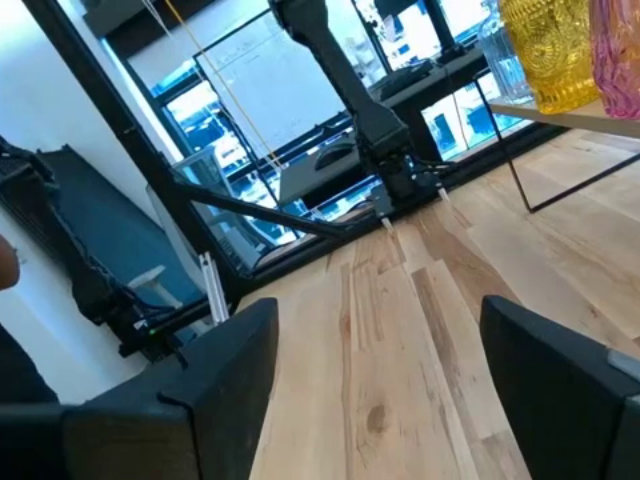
Along the camera's viewing axis, the spot at pixel (551, 30) is 12.0 inches out.
Seen from the camera, the spot at pixel (55, 114) lies at a depth of 108.0 inches.
In camera coordinates, the spot at pixel (312, 199) has a depth of 45.0 inches.
The straight-line distance between the spot at pixel (395, 310) and the spot at pixel (55, 114) is 116.6 inches.
Between the spot at pixel (632, 328) and the spot at pixel (206, 44), the one that comes first in depth is the spot at pixel (632, 328).
The direct distance between the spot at pixel (272, 172) and the spot at pixel (206, 44) works out to 43.7 inches.
Seen from the camera, of the spot at pixel (395, 310) and the spot at pixel (272, 172) the further one is the spot at pixel (272, 172).
